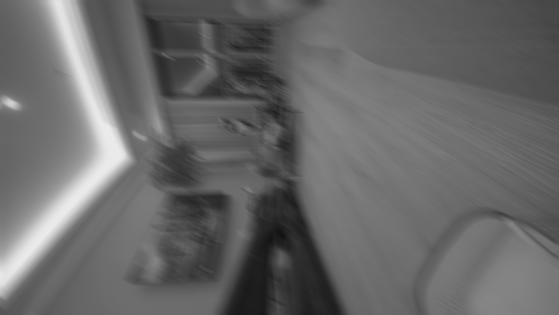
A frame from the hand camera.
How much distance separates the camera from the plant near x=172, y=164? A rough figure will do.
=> 3.2 meters
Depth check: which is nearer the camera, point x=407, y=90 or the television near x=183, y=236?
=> Point x=407, y=90
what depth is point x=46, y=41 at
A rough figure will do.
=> 2.2 meters
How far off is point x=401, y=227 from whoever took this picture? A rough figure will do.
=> 0.7 meters
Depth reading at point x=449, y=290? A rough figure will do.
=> 0.4 meters
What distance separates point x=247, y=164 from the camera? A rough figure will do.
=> 3.1 meters
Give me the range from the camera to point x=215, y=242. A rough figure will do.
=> 2.2 meters
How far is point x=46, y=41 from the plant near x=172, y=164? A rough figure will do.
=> 1.9 meters
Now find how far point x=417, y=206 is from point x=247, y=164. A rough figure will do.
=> 2.6 meters
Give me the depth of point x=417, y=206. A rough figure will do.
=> 0.7 meters
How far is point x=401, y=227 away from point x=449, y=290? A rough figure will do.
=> 0.3 meters
